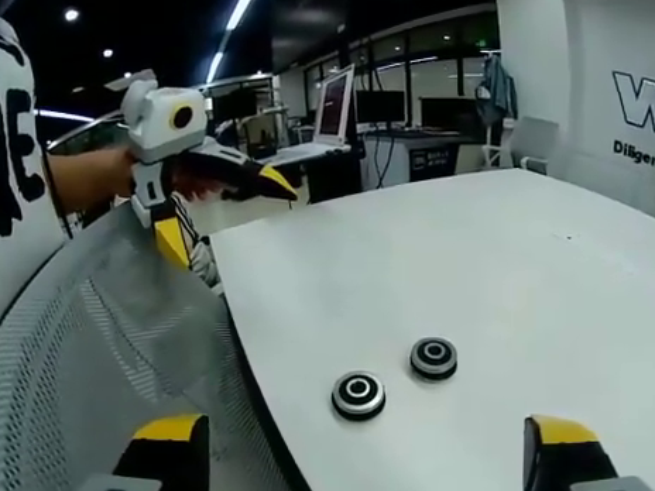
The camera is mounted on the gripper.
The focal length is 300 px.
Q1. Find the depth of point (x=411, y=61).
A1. Close to 138.3 in.

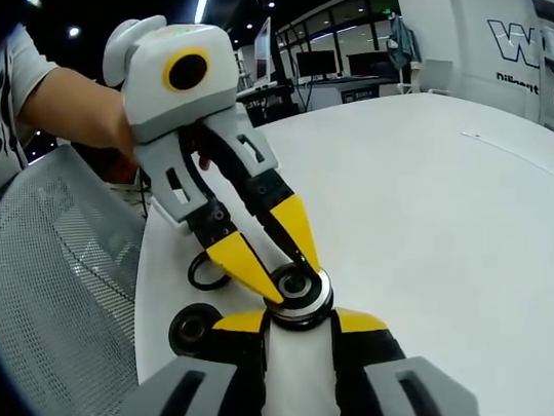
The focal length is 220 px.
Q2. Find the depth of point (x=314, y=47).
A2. Close to 136.9 in.

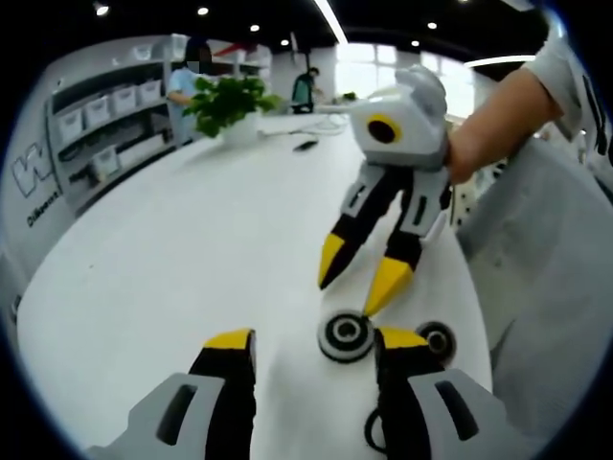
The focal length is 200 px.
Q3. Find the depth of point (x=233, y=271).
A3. Close to 8.2 in.

